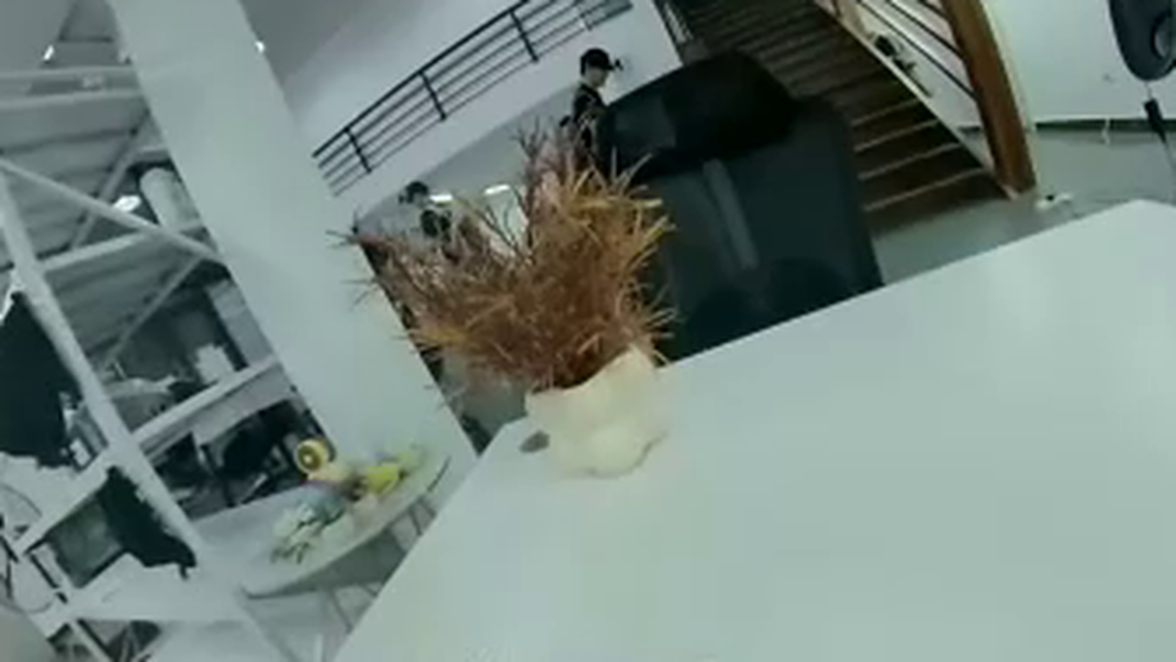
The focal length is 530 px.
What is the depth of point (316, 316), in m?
1.18
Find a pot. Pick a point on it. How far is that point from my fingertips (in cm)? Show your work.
Where the fingertips would meet: pixel (562, 657), depth ≈ 10.7 cm
Pot: pixel (600, 415), depth ≈ 40.3 cm
Forward = object depth − fingertip depth = 40.3 − 10.7 = 29.6 cm
Right of the fingertips ≈ 1.1 cm
Down from the fingertips ≈ -4.7 cm
Straight-line distance = √(forward² + right² + down²) = √(29.6² + 1.1² + (-4.7)²) = 30.0 cm
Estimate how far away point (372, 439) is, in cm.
126.7
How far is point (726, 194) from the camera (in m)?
0.89
